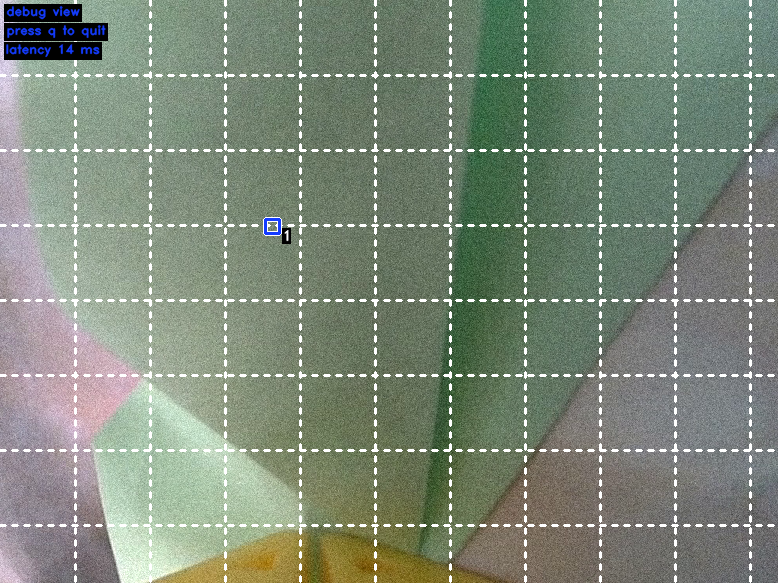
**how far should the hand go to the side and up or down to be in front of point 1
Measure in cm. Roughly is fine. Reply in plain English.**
Roughly 1 cm left and 5 cm up.

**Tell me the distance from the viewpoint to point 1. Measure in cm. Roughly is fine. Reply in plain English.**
That's 8 cm.

